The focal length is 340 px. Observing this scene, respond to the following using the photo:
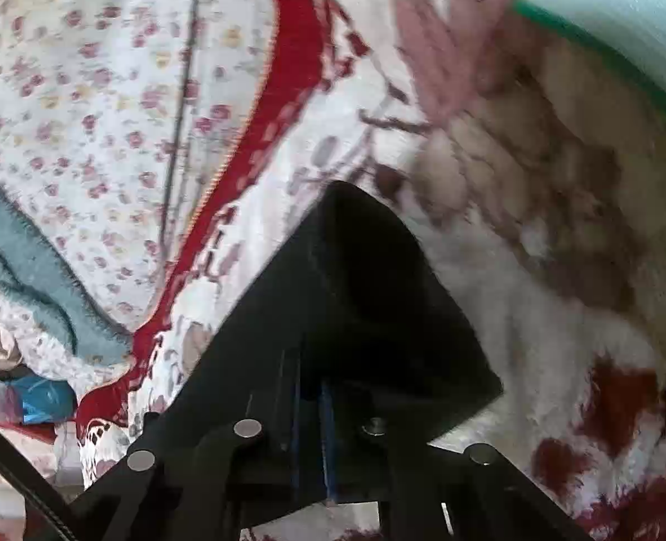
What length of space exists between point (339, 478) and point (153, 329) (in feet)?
1.923

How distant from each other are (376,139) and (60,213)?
22.56 inches

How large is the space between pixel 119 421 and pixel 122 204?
1.948 ft

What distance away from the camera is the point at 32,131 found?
0.358 meters

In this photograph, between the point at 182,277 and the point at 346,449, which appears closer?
the point at 346,449

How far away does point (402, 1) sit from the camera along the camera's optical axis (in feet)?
0.424

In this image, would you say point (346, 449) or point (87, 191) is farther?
point (87, 191)

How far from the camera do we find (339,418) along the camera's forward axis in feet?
0.277

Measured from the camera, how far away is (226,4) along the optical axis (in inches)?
11.21

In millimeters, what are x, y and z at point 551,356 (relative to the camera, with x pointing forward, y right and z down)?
(104, 80, 30)

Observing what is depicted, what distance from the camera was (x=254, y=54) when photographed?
329 millimetres

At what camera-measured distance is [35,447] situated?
1031 millimetres

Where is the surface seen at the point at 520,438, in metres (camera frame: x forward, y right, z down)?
(0.103, 0.071, 0.061)

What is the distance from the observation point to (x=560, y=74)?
7.0 centimetres

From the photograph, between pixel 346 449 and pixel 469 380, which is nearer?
pixel 346 449

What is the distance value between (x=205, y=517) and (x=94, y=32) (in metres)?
0.544

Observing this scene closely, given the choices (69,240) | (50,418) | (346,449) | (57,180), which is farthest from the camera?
(50,418)

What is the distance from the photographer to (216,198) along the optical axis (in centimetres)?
40.8

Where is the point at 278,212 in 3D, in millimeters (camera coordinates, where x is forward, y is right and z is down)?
(260, -42, -45)

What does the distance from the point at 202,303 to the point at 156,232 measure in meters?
0.209

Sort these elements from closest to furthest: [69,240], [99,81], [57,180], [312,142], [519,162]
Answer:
[519,162]
[312,142]
[99,81]
[57,180]
[69,240]

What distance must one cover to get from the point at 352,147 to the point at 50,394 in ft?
4.708

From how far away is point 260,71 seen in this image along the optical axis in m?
0.346
